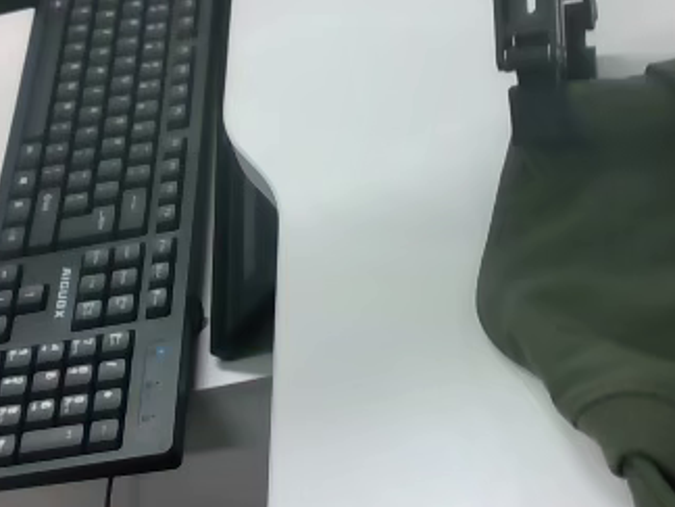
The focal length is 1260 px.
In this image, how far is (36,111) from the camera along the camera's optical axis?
814 mm

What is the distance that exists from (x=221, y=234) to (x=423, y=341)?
31.3 centimetres

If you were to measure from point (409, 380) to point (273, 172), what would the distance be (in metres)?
0.112

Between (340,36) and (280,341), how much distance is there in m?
0.150

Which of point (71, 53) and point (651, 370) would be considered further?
point (71, 53)

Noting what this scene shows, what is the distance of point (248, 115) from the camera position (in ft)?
1.619

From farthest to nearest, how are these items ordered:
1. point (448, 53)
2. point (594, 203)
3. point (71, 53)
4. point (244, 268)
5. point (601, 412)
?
point (71, 53) > point (244, 268) > point (448, 53) > point (594, 203) > point (601, 412)

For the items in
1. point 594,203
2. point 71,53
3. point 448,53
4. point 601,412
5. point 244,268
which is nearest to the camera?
point 601,412

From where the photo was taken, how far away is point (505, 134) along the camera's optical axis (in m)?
0.457

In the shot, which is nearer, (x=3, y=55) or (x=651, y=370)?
(x=651, y=370)

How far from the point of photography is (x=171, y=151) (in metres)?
0.758

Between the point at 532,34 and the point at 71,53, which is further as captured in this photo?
the point at 71,53

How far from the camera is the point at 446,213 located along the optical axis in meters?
0.439

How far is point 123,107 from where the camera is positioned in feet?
2.615

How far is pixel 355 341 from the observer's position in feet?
1.353

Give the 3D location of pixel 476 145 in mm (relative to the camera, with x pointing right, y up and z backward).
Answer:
(50, 39, -457)

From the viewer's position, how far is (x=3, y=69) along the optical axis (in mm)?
872

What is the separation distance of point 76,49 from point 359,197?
0.454 meters

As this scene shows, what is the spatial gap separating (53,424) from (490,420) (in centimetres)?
32.3

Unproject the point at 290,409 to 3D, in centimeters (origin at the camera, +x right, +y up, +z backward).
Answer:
(-1.5, -5.0, -40.0)

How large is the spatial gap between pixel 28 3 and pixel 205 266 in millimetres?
422

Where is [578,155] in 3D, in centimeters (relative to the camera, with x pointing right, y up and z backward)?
(8.2, 3.3, -43.1)

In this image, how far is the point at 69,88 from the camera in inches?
32.36
